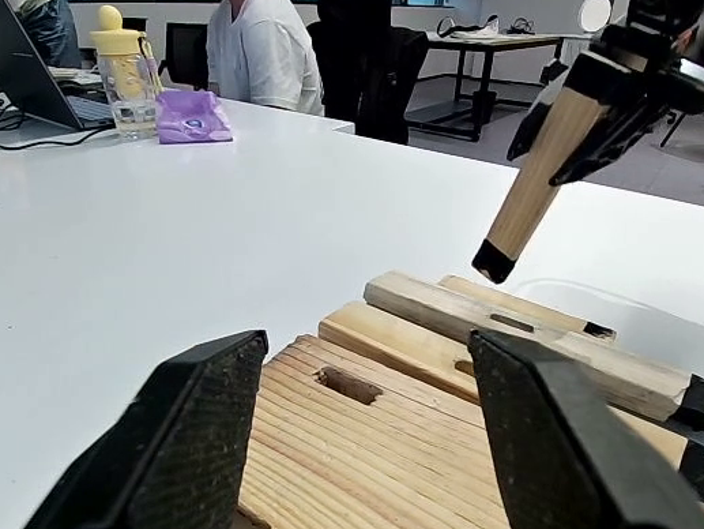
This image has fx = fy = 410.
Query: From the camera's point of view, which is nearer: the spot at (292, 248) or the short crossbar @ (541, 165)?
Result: The short crossbar @ (541, 165) is nearer the lens.
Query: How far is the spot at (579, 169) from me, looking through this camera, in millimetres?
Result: Looks like 251 mm.
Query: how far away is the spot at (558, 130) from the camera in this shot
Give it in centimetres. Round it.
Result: Estimated at 25 cm.
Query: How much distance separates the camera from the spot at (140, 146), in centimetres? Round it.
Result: Roughly 74 cm from the viewpoint.
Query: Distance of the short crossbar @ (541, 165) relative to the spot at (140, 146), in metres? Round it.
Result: Best guess: 0.69 m.
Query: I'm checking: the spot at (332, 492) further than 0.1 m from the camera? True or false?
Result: true
